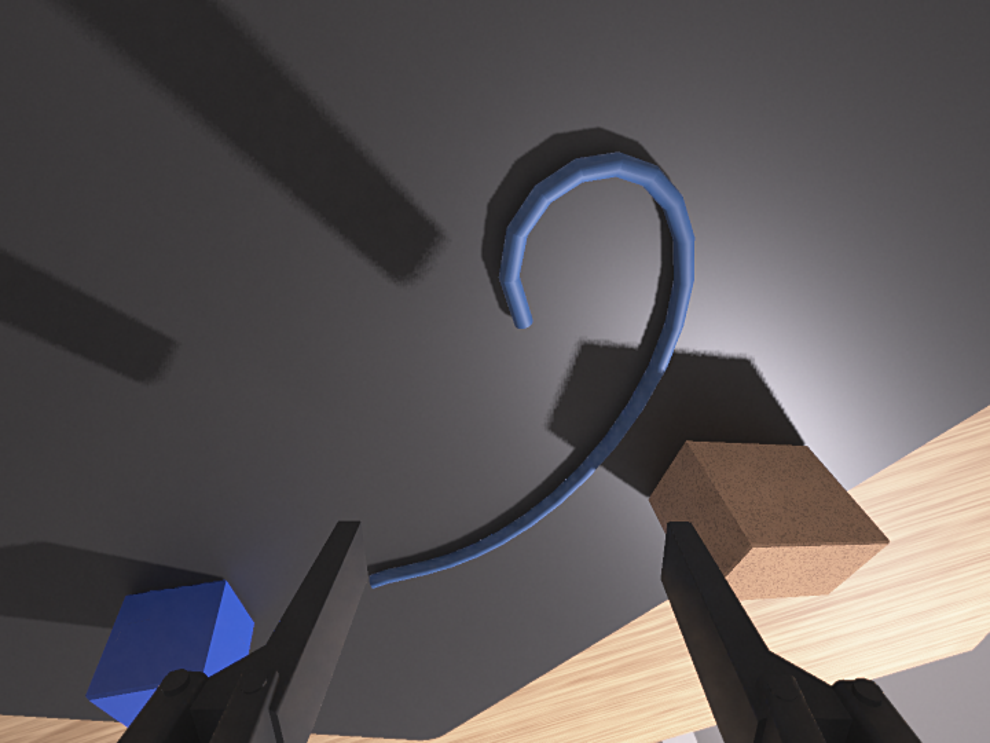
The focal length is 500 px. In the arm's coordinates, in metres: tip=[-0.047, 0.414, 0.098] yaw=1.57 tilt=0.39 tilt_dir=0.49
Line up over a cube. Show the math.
Cube: pixel (168, 643)
Where the gripper would land: (486, 432)
Error right in the picture ~ -0.129 m
Error up in the picture ~ -0.064 m
Picture right, in the arm's axes = (cos(yaw), sin(yaw)) = (cos(1.57), sin(1.57)) = (0.001, 1.000)
Picture up, in the arm's axes = (-sin(yaw), cos(yaw)) = (-1.000, 0.001)
Move = error right * picture right + error up * picture up = -0.129 * (0.001, 1.000) + (-0.064) * (-1.000, 0.001) = (0.064, -0.129) m
Goal = tip + move = (-0.047, 0.414) + (0.064, -0.129) = (0.017, 0.285) m
Distance to move = sqrt(0.064**2 + (-0.129)**2) = 0.144 m
Already lined up (within 0.02 m)? 0.144 >= 0.02, so no
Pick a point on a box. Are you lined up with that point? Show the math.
Box: pixel (767, 518)
Where the gripper would land: (486, 432)
Error right in the picture ~ 0.094 m
Error up in the picture ~ -0.025 m
Picture right, in the arm's axes = (cos(yaw), sin(yaw)) = (cos(1.57), sin(1.57)) = (0.001, 1.000)
Picture up, in the arm's axes = (-sin(yaw), cos(yaw)) = (-1.000, 0.001)
Move = error right * picture right + error up * picture up = 0.094 * (0.001, 1.000) + (-0.025) * (-1.000, 0.001) = (0.025, 0.094) m
Goal = tip + move = (-0.047, 0.414) + (0.025, 0.094) = (-0.022, 0.508) m
Distance to move = sqrt(0.025**2 + 0.094**2) = 0.097 m
Lined up (within 0.02 m)? 0.097 >= 0.02, so no
